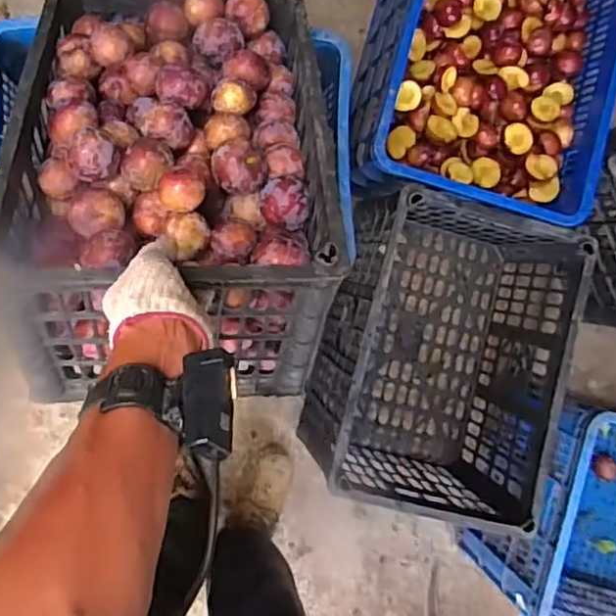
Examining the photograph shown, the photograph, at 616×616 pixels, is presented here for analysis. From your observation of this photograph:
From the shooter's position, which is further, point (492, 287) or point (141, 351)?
point (492, 287)

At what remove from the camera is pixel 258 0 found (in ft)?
2.61

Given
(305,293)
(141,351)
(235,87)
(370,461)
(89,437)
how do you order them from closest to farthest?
(89,437) → (141,351) → (305,293) → (235,87) → (370,461)

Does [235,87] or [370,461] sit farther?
[370,461]

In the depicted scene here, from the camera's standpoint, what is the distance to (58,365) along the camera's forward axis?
720mm

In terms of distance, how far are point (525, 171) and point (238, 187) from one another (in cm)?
62.0

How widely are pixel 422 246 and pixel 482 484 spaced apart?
1.494 ft

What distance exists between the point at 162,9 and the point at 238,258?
0.37 m

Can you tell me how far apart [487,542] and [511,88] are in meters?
0.83

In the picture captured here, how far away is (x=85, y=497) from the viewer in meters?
0.36

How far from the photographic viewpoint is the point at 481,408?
1317 mm

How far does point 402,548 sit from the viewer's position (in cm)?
136.6

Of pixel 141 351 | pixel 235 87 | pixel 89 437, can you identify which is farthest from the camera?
pixel 235 87

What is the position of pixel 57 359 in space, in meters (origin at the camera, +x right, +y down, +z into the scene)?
(-0.290, 0.055, 0.719)

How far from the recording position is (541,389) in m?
1.14

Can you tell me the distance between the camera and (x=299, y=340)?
0.71 meters

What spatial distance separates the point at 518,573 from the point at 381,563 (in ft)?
0.99

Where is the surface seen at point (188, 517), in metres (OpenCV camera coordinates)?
(-0.209, 0.345, 1.124)

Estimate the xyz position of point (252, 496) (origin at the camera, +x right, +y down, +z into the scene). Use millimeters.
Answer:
(-106, 325, 1188)

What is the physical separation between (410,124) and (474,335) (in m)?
0.49

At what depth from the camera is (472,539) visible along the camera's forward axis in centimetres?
132.6

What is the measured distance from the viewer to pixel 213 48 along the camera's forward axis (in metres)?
0.78

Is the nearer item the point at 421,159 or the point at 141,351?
the point at 141,351
